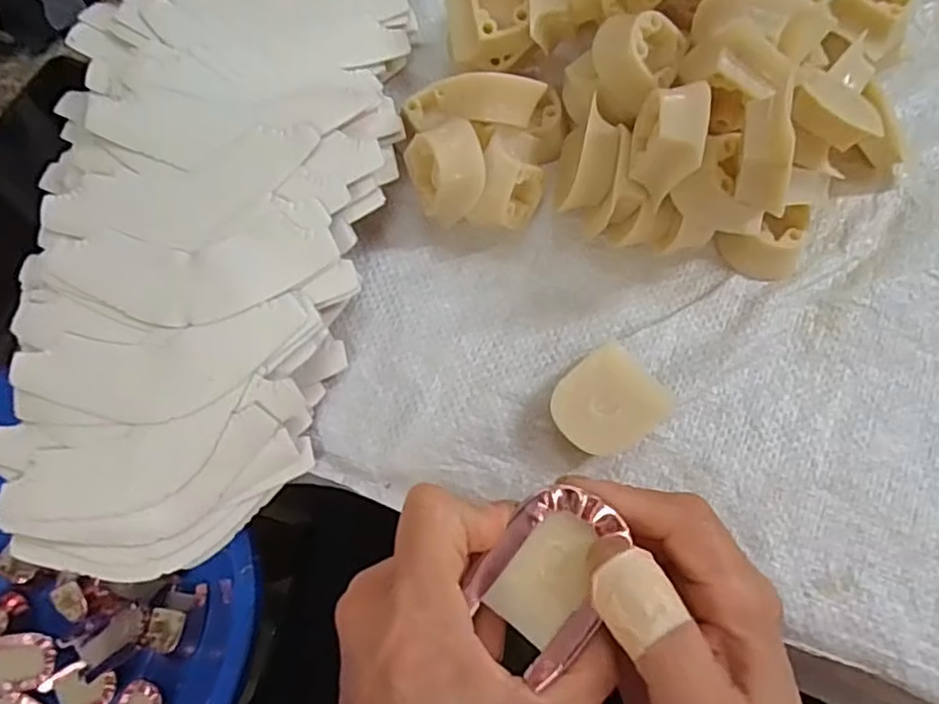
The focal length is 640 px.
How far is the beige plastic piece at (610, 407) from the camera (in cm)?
27.3
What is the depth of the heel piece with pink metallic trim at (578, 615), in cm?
19.7
